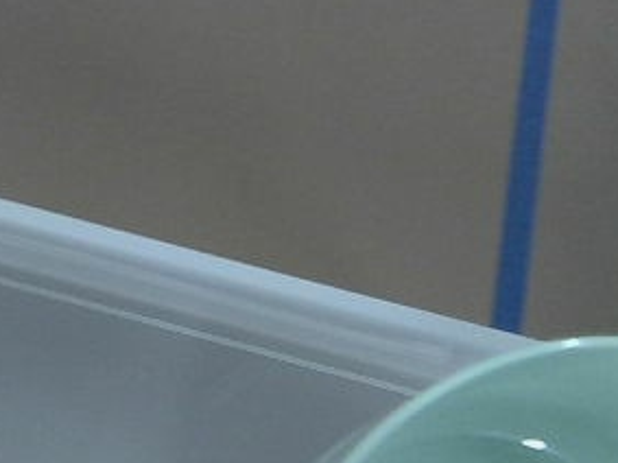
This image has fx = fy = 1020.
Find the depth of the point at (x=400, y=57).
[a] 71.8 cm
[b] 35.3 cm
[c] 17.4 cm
[b] 35.3 cm
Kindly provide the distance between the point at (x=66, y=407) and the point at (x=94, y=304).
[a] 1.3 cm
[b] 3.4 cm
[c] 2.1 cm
[b] 3.4 cm
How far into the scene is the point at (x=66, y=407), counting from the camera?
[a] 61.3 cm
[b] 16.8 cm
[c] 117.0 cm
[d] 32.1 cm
[d] 32.1 cm
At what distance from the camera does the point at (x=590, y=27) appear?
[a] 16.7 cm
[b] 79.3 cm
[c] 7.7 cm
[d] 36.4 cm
[d] 36.4 cm
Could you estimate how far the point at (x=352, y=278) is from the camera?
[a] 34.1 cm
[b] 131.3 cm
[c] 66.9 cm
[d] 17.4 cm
[a] 34.1 cm
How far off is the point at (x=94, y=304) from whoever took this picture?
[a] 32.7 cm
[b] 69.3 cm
[a] 32.7 cm
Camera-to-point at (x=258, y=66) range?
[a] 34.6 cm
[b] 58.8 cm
[a] 34.6 cm
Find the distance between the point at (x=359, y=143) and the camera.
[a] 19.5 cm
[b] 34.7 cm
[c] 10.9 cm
[b] 34.7 cm
